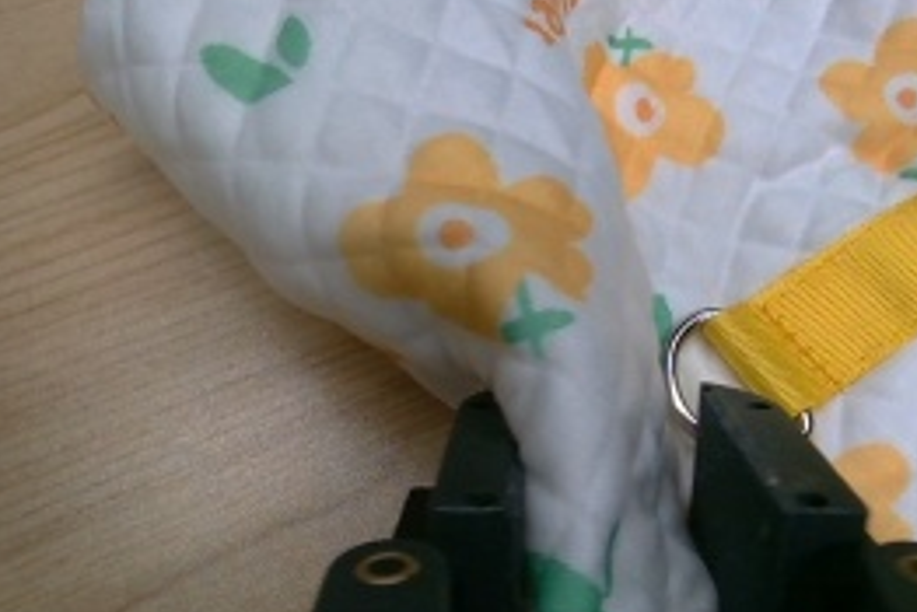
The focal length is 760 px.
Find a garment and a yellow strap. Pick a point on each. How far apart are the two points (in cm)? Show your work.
Garment: pixel (467, 232), depth ≈ 8.1 cm
Yellow strap: pixel (869, 281), depth ≈ 11.9 cm
Gap in the image plane ≈ 6.0 cm
Depth gap = 11.9 − 8.1 = 3.8 cm
Distance = √(gap in the image plane² + depth gap²) = √(6.0² + 3.8²) = 7.1 cm
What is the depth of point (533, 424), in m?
0.08
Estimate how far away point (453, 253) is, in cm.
8.1
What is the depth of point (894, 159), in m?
0.13
